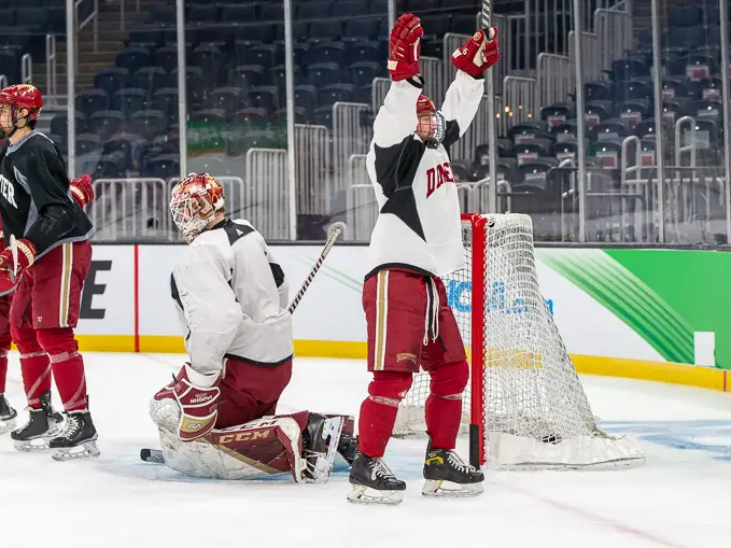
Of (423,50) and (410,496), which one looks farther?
(423,50)

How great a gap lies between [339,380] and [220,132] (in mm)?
4738

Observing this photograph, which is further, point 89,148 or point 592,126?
point 89,148

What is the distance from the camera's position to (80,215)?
437 inches

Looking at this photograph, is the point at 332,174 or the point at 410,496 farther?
the point at 332,174

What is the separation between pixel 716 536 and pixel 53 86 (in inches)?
547

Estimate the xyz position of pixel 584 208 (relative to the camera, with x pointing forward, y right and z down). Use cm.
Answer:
(1726, 136, -41)

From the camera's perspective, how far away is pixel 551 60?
1803 cm

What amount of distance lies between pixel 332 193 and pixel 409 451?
8562 millimetres

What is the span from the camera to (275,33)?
2050 centimetres

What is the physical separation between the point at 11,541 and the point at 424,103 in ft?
7.02

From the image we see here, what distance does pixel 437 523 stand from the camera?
837 cm

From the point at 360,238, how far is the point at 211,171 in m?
1.60

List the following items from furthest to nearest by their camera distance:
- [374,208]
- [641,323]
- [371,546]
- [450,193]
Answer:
[374,208] → [641,323] → [450,193] → [371,546]

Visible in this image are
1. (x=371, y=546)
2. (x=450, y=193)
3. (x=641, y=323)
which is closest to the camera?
(x=371, y=546)

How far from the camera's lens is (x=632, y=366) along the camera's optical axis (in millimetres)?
16040

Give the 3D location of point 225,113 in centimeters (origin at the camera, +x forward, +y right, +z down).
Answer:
(2052, -103, -119)

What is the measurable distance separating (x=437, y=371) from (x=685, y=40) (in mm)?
7055

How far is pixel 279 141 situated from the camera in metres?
20.2

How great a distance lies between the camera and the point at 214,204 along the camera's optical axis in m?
9.44

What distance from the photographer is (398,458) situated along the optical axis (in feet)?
36.0

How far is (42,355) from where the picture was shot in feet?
37.2

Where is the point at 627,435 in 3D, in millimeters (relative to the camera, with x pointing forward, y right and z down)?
(10898, 1025, 633)
